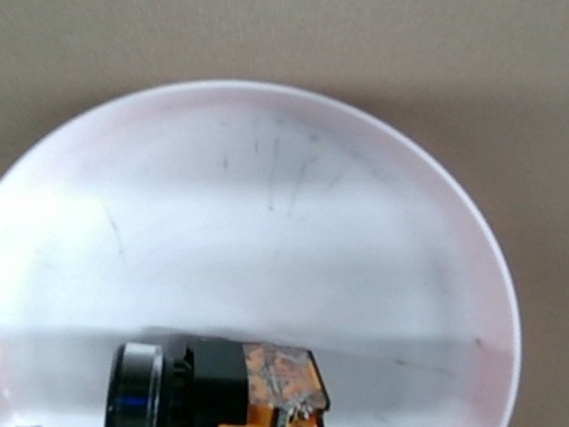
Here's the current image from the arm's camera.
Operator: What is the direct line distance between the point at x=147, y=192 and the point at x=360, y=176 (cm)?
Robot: Close to 6.9 centimetres.
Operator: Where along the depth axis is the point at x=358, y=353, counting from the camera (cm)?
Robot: I'd estimate 21.9 centimetres.
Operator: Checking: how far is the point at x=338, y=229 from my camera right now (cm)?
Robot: It's roughly 20.6 centimetres from the lens.
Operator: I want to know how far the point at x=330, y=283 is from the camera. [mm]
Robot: 212 millimetres or so.
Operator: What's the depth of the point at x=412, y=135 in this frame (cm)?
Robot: Depth: 20.1 centimetres.
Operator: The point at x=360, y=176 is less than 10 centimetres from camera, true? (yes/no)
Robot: no
